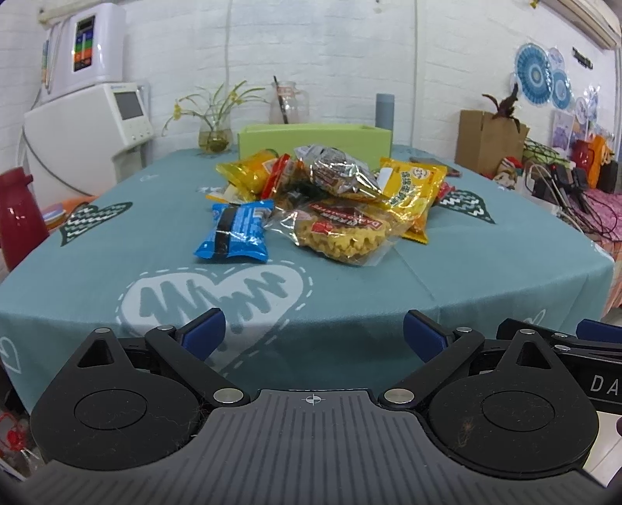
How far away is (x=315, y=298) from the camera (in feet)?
0.71

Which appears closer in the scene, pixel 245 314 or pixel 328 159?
pixel 245 314

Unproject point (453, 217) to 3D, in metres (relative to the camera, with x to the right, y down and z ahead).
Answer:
(0.191, -0.037, 0.373)

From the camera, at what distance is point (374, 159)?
520 mm

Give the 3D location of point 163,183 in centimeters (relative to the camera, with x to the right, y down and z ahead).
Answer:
(-30.4, -11.9, 51.1)

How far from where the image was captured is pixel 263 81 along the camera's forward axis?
0.86 m

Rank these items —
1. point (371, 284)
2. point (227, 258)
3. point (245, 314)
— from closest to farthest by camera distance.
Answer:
point (245, 314)
point (371, 284)
point (227, 258)

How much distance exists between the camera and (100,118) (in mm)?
603

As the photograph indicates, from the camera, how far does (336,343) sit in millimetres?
197

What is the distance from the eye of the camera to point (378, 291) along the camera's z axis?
8.88 inches

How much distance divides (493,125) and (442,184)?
804mm

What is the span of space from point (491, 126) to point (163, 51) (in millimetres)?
1206

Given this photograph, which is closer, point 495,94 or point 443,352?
point 443,352

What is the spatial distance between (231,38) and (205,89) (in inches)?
8.00

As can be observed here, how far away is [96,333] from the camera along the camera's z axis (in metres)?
0.08

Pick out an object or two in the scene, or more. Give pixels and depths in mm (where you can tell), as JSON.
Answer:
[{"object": "light green box", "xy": [311, 138]}, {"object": "silver bag", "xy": [338, 175], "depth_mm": 294}, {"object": "flower vase", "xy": [212, 136], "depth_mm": 791}, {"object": "glass pitcher", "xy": [288, 105]}, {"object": "blue pack", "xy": [235, 235], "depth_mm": 268}, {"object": "teal cloth", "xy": [486, 264], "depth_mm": 263}]

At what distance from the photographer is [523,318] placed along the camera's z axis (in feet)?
0.76

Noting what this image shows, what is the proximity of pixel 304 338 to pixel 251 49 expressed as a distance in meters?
0.96
